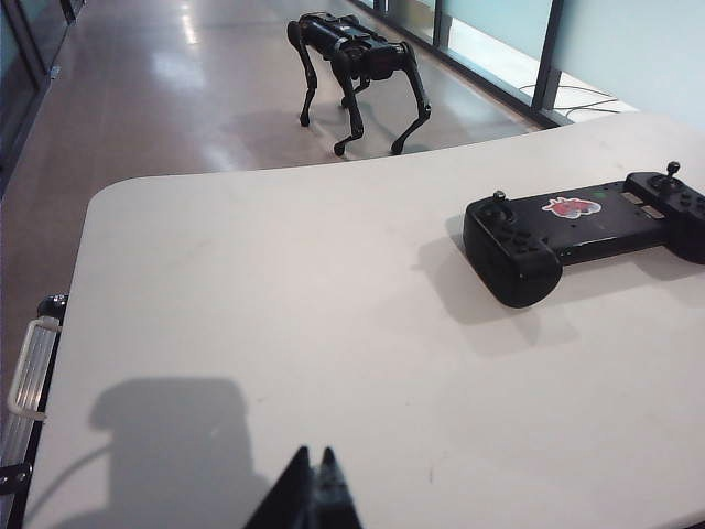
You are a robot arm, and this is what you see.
(1) Please tell me the depth of the surface at (x=541, y=182) as seen from the camera.
Solution: I'd estimate 0.54 metres.
(2) How much depth separates the surface at (x=34, y=292) from the surface at (x=326, y=114)?
Solution: 0.99 metres.
(3) How far back from the lens is the surface at (x=172, y=44)?
Solution: That's 3.30 metres.
(4) Depth order question: does the surface at (x=136, y=277) come after the surface at (x=134, y=36) going away from the camera? True or false?
Solution: False
(5) The surface at (x=382, y=28) — depth?
Solution: Estimated at 3.58 metres.
(6) Please compute the straight-line distance between the surface at (x=136, y=277) and the surface at (x=541, y=182).
Solution: Roughly 0.41 metres in a straight line.
(7) What's the as-the-crow-flies distance from the surface at (x=382, y=28) to the surface at (x=326, y=114)?
Solution: Estimated: 1.53 metres.
